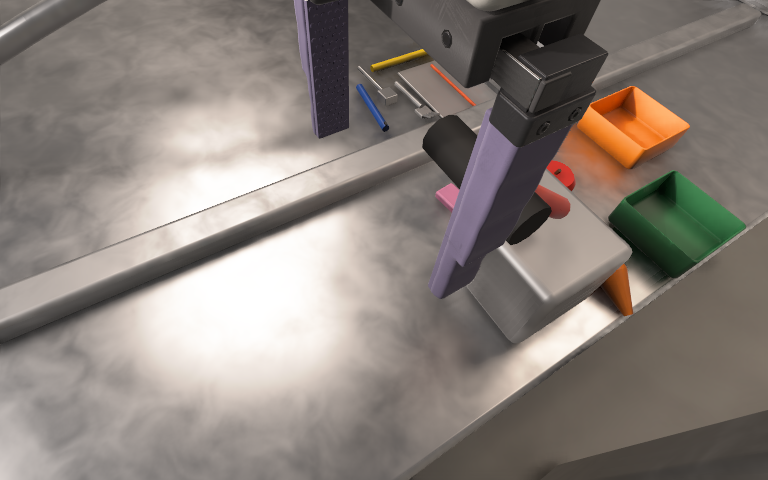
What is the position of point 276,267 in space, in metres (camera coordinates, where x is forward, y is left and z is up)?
(0.573, 0.148, -0.038)

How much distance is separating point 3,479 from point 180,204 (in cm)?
36.5

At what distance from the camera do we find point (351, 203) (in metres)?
0.64

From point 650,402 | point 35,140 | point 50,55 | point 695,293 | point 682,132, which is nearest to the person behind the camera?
point 35,140

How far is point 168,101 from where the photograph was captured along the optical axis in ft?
2.44

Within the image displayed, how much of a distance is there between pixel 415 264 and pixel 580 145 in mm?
408

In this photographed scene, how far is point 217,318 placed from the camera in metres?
0.53

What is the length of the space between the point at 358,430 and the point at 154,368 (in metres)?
0.25

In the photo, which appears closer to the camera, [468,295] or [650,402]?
[468,295]

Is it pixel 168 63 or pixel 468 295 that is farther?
pixel 168 63

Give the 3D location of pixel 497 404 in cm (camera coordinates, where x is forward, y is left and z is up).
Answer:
(49.2, -13.4, -19.4)

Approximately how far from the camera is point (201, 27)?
0.88 meters

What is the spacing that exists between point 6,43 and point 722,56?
136.7cm

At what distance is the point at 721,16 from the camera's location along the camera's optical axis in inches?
39.53

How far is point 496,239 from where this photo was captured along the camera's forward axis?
0.18 m

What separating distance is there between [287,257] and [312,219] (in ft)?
0.24

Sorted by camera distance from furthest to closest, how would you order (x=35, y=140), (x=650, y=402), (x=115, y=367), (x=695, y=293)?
(x=695, y=293), (x=650, y=402), (x=35, y=140), (x=115, y=367)

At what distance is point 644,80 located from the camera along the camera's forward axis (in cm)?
88.4

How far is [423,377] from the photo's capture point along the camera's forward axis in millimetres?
503

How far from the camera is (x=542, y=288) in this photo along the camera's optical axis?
0.44m

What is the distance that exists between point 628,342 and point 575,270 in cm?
106.2

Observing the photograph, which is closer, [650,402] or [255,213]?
[255,213]

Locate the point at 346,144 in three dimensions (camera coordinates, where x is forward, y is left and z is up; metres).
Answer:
(0.715, 0.064, 0.164)
